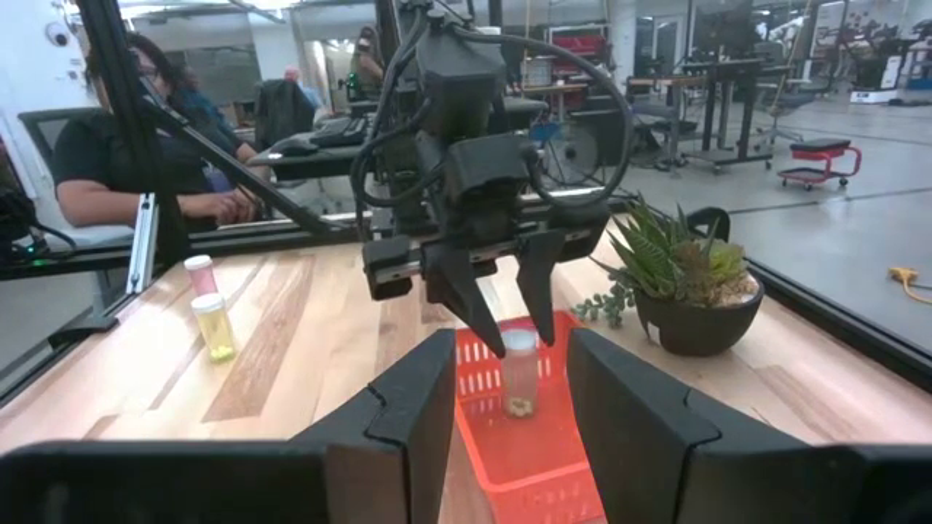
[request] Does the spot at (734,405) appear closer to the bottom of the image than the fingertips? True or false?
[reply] True
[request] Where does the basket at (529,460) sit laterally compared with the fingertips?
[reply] 0.030 metres right
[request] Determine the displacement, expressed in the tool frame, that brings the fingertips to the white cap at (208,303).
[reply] 0.252 metres left, 0.133 metres down and 0.302 metres forward
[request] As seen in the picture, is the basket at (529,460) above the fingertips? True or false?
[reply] False
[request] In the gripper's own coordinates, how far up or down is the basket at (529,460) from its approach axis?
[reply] 0.175 metres down
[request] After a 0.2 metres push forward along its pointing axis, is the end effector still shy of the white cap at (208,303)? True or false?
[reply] True
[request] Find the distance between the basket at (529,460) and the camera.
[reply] 0.310 metres
